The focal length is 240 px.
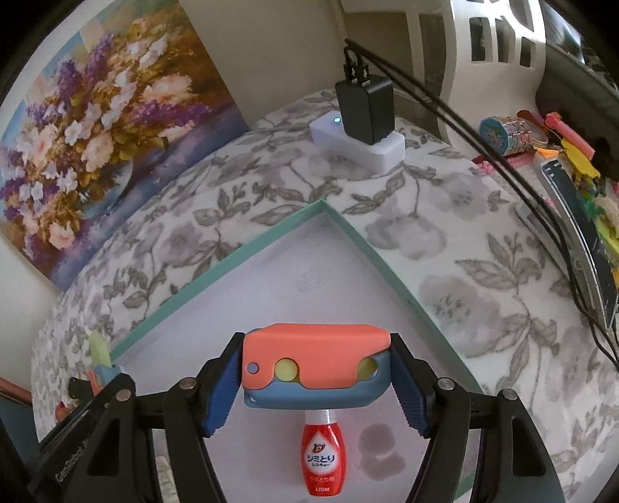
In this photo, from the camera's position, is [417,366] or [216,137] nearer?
[417,366]

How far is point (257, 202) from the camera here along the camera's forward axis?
245mm

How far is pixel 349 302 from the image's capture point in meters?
0.169

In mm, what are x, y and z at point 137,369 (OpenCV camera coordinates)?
(-187, 103, 186)

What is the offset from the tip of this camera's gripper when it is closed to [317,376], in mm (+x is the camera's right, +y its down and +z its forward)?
(0, 7, -37)

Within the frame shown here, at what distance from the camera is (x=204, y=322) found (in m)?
0.190

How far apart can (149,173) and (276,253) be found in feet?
1.019

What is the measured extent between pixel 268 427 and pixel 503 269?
218 millimetres

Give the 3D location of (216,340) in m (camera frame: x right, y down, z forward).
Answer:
(-0.081, 0.056, 0.180)

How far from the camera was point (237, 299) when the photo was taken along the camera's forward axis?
192 millimetres

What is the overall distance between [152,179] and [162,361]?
1.015 ft

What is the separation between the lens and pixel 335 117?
244 millimetres

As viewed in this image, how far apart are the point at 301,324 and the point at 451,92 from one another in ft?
0.930

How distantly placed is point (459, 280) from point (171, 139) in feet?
1.402

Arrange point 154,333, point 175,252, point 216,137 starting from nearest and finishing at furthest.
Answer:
point 154,333 < point 175,252 < point 216,137

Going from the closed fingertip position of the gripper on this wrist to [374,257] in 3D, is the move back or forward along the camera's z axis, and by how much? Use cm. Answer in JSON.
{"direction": "forward", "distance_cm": 2.7}

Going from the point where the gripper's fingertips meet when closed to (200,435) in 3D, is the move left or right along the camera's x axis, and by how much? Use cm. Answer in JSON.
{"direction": "left", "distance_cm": 3.3}

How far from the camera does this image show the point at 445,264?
0.165m

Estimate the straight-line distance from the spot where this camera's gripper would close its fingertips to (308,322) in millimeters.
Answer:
41

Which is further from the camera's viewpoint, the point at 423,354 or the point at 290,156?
the point at 290,156

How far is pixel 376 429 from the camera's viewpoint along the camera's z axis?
0.125m

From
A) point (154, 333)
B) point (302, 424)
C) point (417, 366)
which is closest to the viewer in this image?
point (417, 366)

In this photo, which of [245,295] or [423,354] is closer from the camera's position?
[423,354]

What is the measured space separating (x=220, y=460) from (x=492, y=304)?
0.242 metres

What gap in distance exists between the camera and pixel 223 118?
305 mm

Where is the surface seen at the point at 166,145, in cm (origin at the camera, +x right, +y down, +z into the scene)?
(-24.0, -20.8, 29.2)

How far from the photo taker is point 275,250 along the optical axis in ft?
0.645
